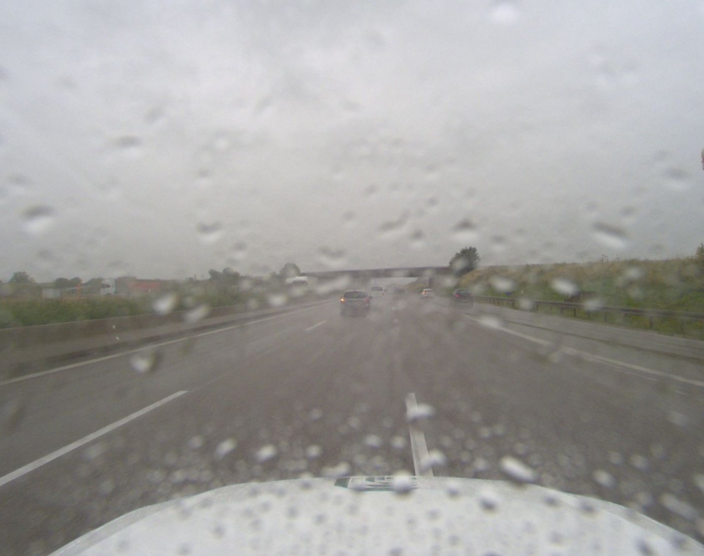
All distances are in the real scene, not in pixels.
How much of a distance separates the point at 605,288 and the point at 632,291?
4.18 metres

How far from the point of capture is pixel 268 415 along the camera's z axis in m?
6.09

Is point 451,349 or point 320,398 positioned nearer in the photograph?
point 320,398

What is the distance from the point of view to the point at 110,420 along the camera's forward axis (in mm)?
6043

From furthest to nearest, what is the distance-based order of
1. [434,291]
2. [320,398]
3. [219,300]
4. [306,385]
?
[434,291] > [219,300] > [306,385] > [320,398]

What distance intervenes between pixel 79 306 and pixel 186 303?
6976 mm

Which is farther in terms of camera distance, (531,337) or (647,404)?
(531,337)

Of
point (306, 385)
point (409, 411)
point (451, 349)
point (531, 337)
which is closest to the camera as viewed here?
point (409, 411)

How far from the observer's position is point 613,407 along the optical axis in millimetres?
6031

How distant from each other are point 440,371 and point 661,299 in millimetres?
21809

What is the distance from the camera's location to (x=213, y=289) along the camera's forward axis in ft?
89.3

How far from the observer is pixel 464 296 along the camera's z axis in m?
42.0

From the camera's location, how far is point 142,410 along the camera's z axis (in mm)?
6576

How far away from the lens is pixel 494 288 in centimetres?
6819

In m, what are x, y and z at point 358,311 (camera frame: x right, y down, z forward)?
(0.38, 1.81, 27.02)

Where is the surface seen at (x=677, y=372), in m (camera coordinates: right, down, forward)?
(5.72, 1.64, 8.53)

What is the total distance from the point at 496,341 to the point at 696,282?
57.1ft

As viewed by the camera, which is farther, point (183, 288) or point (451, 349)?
point (183, 288)

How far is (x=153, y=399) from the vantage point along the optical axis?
706 centimetres

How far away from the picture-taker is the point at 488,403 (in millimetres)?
6366

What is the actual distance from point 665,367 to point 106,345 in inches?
543

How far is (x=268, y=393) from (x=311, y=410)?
4.38 feet

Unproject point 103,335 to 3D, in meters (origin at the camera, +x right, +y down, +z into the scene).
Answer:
(-7.07, 1.62, 14.48)
